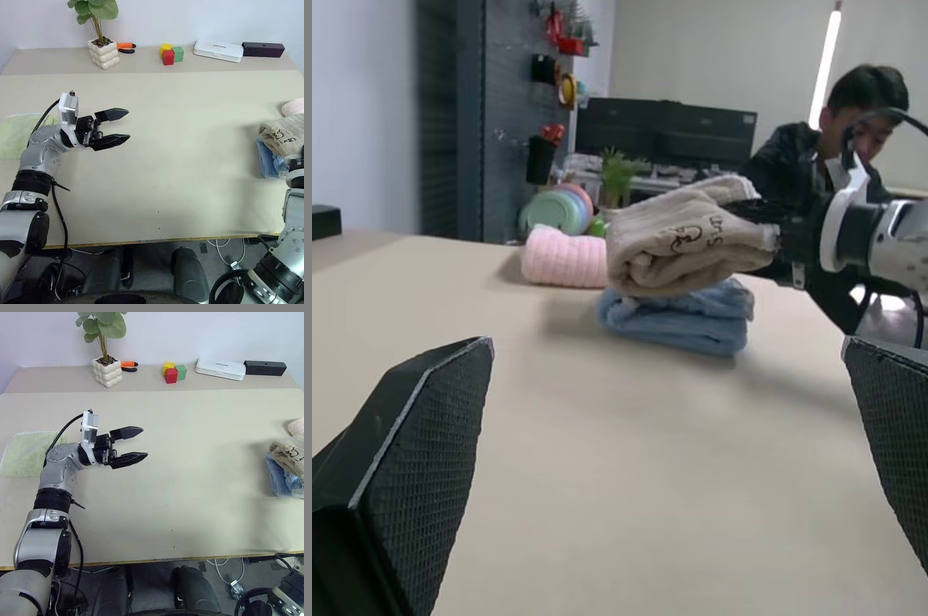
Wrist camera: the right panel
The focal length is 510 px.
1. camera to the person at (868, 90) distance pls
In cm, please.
It's roughly 115.2 cm from the lens.
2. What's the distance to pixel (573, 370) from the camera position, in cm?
I'd estimate 39.3 cm.
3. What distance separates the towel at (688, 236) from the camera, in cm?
Looks like 42.4 cm.
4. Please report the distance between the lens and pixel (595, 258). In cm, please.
61.0 cm or so.
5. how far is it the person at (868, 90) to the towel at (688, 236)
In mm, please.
Just about 994 mm.
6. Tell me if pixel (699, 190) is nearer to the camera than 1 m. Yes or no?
yes
